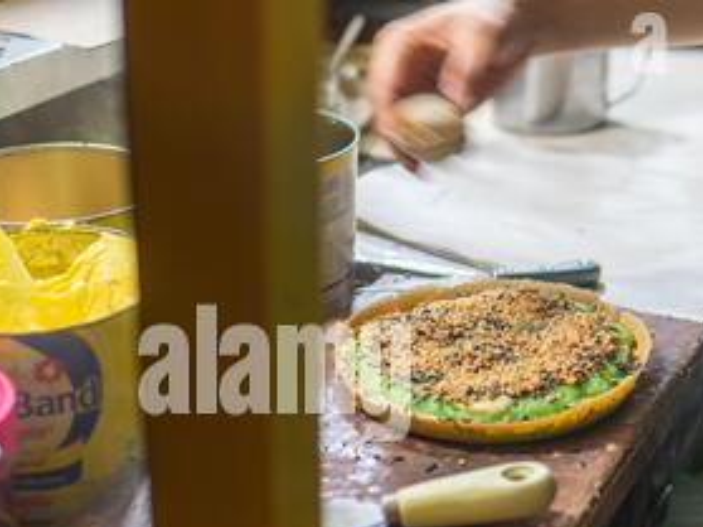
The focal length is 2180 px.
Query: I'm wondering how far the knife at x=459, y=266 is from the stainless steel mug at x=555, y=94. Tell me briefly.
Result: Around 0.42 m.
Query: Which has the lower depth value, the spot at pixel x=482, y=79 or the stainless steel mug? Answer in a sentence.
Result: The spot at pixel x=482, y=79 is nearer the lens.
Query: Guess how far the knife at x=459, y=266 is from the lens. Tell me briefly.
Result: About 1.61 m from the camera.
